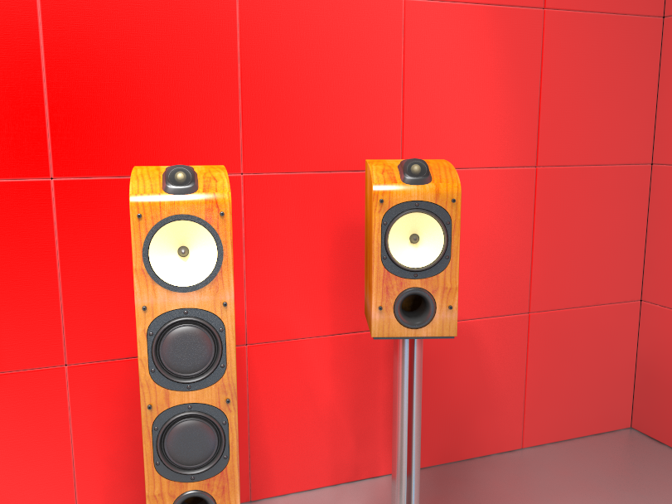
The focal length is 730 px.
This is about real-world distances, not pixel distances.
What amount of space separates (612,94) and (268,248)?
51.6 inches

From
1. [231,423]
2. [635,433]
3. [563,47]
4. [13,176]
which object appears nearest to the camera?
[231,423]

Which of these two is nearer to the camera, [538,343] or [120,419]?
[120,419]

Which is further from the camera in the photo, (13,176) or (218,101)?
(218,101)

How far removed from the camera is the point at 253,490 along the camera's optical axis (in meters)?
2.23

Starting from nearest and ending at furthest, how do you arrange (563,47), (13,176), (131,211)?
(131,211) → (13,176) → (563,47)

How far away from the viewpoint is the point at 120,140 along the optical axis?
1.94m

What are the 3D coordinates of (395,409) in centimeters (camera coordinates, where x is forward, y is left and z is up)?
(185, -15, -40)

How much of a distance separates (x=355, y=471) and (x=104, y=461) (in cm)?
78

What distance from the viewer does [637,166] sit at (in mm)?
2602

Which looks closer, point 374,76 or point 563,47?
point 374,76

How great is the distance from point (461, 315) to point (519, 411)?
452 mm

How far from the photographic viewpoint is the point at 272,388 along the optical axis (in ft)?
7.24

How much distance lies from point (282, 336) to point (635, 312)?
136 cm

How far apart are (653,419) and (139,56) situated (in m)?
2.16

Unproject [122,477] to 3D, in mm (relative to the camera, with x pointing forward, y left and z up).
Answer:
(2076, 608, -640)

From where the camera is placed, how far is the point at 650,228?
2.65 meters

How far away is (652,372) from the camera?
8.78 feet

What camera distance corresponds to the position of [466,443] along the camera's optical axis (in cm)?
251

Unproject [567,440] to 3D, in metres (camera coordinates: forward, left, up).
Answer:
(2.68, -0.85, -0.69)

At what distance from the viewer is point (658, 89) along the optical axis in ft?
8.52

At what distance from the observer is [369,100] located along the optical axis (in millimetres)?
2185

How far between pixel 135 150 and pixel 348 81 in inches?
25.2
